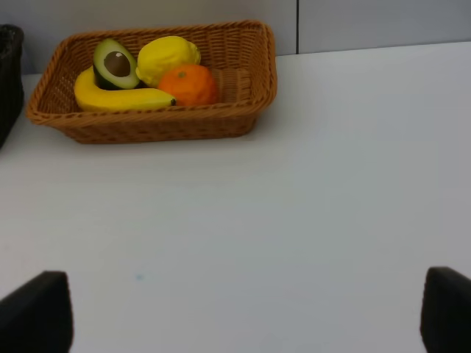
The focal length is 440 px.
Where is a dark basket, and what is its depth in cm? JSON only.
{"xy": [12, 95], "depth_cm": 60.3}
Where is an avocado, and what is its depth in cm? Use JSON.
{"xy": [115, 64], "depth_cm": 57.4}
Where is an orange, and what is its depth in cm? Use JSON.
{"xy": [190, 82], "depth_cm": 53.2}
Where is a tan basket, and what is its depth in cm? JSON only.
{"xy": [238, 49], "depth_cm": 63.3}
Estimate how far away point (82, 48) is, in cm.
64.5
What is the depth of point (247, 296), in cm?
41.2
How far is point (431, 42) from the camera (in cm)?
65.3
